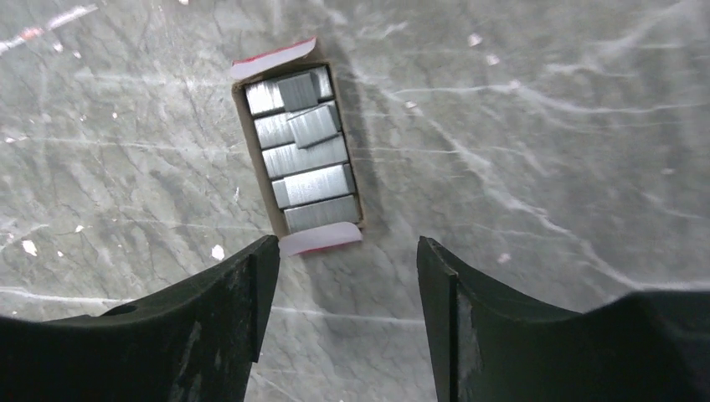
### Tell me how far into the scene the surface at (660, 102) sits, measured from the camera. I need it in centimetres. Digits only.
14.5

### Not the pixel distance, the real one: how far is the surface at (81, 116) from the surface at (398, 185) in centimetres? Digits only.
14.5

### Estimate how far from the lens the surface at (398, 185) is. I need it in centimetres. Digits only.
15.8

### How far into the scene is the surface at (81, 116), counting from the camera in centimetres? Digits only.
16.1

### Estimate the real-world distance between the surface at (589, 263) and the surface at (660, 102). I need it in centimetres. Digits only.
7.2

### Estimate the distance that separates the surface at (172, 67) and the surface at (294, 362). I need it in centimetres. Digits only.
14.7

